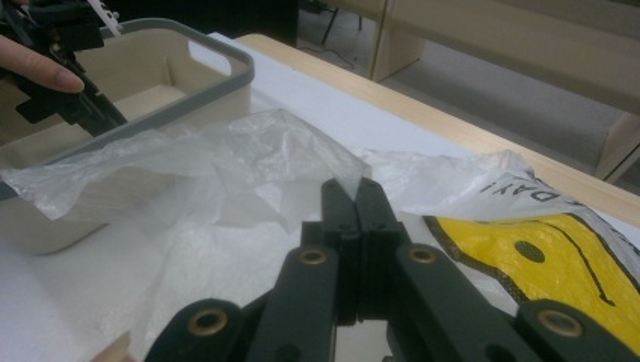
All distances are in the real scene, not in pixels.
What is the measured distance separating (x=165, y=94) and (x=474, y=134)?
0.435m

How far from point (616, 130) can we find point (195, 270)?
7.086ft

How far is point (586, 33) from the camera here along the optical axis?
119.1cm

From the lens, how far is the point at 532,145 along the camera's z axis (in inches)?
64.64

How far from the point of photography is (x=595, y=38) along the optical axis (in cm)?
118.2

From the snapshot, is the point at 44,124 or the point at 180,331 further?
the point at 44,124

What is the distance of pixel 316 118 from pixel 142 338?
30.9 centimetres

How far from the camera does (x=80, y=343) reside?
22.5 cm

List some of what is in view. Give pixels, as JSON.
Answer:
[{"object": "clear plastic bag", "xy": [248, 151]}]

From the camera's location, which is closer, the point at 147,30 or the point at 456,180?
the point at 456,180

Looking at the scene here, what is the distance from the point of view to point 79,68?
1.001 feet

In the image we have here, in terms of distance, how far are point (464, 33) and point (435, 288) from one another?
1664 millimetres

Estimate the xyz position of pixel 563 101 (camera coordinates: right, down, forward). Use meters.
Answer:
(1.485, -0.483, 1.980)

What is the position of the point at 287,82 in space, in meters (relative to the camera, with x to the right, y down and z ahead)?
(-0.049, -0.152, 0.503)

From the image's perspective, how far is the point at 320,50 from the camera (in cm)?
212.3

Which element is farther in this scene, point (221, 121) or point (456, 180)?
point (221, 121)

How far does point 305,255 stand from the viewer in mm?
71

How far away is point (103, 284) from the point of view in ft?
0.839
